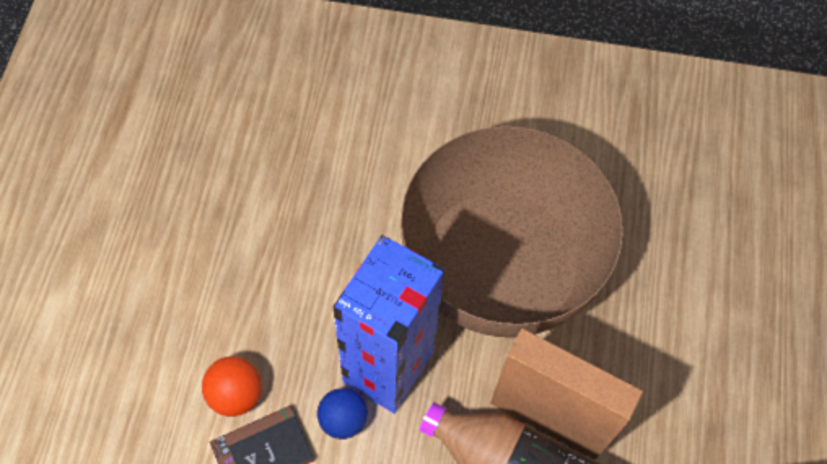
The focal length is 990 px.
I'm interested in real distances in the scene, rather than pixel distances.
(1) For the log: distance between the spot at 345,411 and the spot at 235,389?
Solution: 10.3 cm
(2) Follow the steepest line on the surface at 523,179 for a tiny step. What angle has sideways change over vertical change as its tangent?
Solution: 27 deg
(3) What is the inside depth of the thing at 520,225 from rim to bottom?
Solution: 9.0 cm
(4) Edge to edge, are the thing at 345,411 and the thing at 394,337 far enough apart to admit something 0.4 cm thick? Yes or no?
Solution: Yes
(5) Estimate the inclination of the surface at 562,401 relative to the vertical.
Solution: 0 deg
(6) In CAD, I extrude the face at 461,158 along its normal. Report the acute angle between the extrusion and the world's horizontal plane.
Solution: 12 deg
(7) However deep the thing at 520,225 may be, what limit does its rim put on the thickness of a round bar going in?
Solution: 20.5 cm
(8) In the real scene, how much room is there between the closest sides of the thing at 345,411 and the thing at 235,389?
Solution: 5.5 cm
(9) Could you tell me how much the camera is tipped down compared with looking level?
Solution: 64 deg
